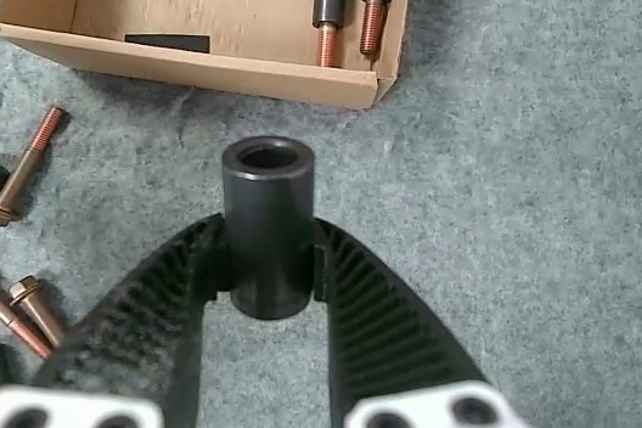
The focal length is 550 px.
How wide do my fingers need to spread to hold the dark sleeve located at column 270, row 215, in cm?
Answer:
2.0 cm
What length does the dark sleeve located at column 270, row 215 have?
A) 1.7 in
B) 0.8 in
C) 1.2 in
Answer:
A
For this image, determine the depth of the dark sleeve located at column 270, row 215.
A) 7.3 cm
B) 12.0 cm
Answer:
B
